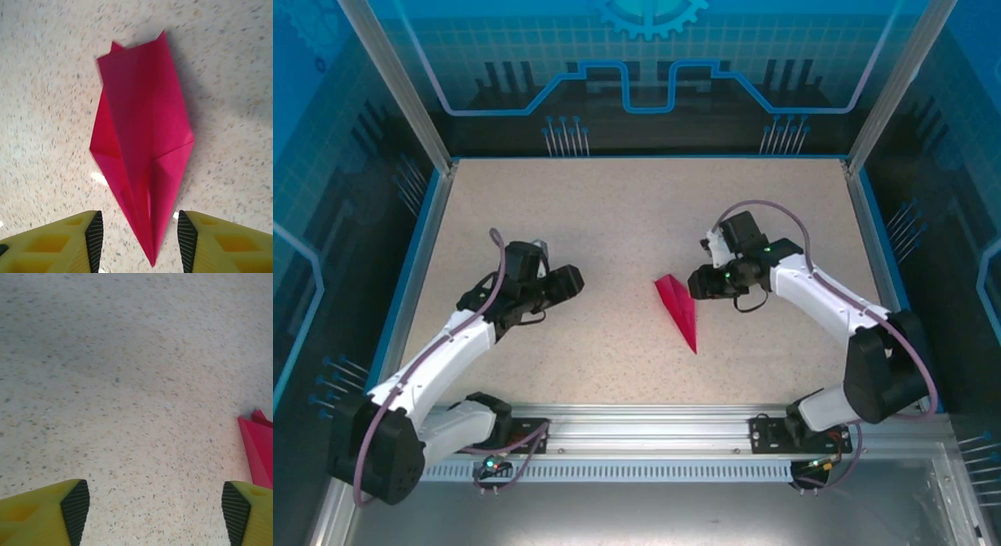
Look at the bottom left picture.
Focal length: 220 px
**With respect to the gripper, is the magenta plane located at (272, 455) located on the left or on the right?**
right

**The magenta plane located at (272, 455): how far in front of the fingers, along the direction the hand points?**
5.8in

